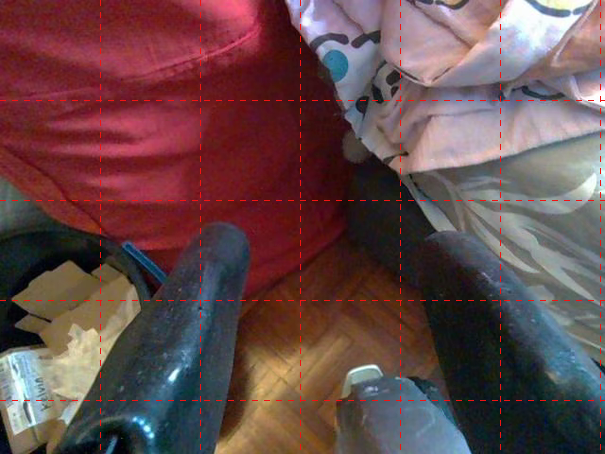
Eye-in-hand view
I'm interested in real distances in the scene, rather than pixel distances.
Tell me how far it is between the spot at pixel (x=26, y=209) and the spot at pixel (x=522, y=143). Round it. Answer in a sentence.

The distance from the spot at pixel (x=26, y=209) to the spot at pixel (x=522, y=143) is 51 centimeters.

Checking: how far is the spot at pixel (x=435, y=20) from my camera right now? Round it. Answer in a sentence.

From the lens, the spot at pixel (x=435, y=20) is about 27 centimeters away.

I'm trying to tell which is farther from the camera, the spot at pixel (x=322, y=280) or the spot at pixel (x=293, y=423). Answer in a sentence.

Between the spot at pixel (x=322, y=280) and the spot at pixel (x=293, y=423), the one lying at greater depth is the spot at pixel (x=322, y=280).

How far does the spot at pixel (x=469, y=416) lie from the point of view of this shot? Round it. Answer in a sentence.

The spot at pixel (x=469, y=416) is at a depth of 7 centimeters.

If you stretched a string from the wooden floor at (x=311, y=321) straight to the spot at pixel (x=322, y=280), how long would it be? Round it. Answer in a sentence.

The vector from the wooden floor at (x=311, y=321) to the spot at pixel (x=322, y=280) has a length of 7 centimeters.

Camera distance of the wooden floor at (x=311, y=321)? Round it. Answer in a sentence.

The wooden floor at (x=311, y=321) lies at roughly 65 centimeters from the camera.

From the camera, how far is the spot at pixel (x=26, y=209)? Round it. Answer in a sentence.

Relative to the camera, the spot at pixel (x=26, y=209) sits at a depth of 43 centimeters.

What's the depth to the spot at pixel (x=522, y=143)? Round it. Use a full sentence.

The camera's distance to the spot at pixel (x=522, y=143) comes out to 30 centimeters.

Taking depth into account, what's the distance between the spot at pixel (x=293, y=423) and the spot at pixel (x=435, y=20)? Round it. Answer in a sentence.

The Euclidean distance from the spot at pixel (x=293, y=423) to the spot at pixel (x=435, y=20) measures 56 centimeters.

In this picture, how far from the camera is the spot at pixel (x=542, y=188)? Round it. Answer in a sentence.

In camera coordinates, the spot at pixel (x=542, y=188) has a depth of 31 centimeters.

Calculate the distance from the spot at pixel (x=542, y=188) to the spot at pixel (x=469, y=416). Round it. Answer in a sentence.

The direct distance between the spot at pixel (x=542, y=188) and the spot at pixel (x=469, y=416) works out to 30 centimeters.

